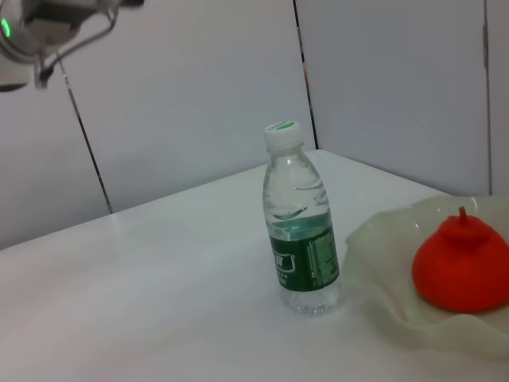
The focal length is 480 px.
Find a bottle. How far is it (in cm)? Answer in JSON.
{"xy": [296, 200], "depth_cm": 41.8}
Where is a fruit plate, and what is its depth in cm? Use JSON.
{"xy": [384, 246], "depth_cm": 48.4}
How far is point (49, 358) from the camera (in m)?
0.484
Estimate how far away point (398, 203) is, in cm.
65.9
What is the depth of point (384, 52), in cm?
69.1
